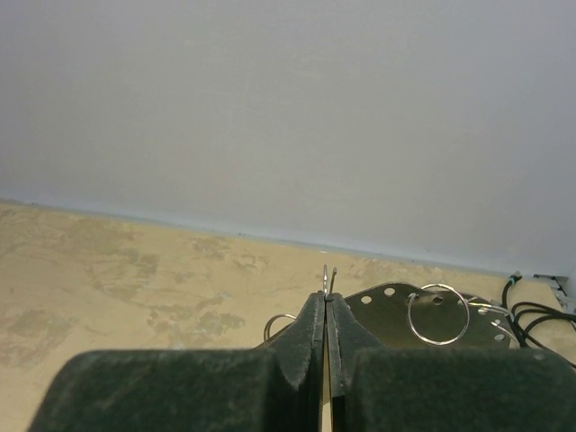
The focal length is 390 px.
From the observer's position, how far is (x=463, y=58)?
0.52 meters

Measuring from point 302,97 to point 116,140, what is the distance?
323 millimetres

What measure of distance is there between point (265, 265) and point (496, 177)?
402mm

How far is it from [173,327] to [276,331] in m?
0.14

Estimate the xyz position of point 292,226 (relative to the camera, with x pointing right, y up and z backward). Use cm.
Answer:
(0.9, -1.9, -71.4)

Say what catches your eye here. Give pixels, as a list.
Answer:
- keyring (411, 326)

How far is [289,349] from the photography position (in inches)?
3.39

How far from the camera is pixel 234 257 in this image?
659 millimetres

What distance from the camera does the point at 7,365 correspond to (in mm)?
473

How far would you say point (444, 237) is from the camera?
2.217ft

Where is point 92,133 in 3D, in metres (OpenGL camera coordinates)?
(-0.320, 0.135, -0.681)

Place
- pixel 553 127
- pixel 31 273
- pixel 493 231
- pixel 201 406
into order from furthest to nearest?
1. pixel 493 231
2. pixel 31 273
3. pixel 553 127
4. pixel 201 406

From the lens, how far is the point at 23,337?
505 millimetres

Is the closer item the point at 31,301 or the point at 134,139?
the point at 31,301

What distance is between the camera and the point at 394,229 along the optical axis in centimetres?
68.5

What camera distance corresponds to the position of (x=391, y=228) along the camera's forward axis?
0.68 m

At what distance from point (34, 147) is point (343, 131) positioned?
527 millimetres

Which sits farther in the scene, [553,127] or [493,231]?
[493,231]
